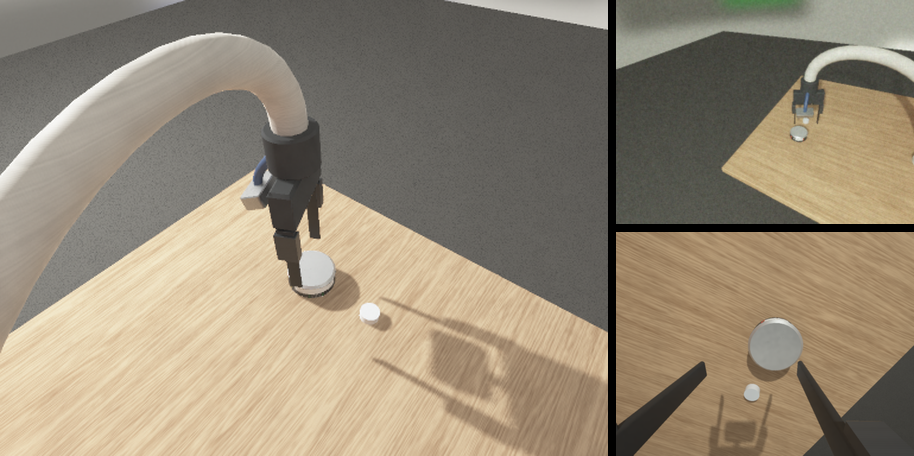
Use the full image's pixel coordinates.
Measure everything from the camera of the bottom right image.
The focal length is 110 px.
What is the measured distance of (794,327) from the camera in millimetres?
158

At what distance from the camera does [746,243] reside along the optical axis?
0.15m

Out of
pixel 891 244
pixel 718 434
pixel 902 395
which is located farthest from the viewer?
pixel 902 395

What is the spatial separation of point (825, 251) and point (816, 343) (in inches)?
5.32

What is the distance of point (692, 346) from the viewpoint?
0.21 meters

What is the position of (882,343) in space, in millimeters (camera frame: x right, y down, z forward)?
(204, -1, 191)

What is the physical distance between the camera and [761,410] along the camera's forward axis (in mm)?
262

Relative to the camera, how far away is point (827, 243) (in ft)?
0.49

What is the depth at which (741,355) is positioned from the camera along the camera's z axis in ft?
0.70

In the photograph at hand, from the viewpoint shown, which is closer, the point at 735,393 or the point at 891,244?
the point at 891,244

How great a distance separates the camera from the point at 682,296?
0.18m

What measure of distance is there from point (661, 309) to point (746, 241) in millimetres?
179

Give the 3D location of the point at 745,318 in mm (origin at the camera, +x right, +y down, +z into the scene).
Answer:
(-33, -44, 189)

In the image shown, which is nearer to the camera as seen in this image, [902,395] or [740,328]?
[740,328]

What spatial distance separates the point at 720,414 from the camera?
274 mm

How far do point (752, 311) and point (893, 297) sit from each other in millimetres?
215

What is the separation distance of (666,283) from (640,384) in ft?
0.79
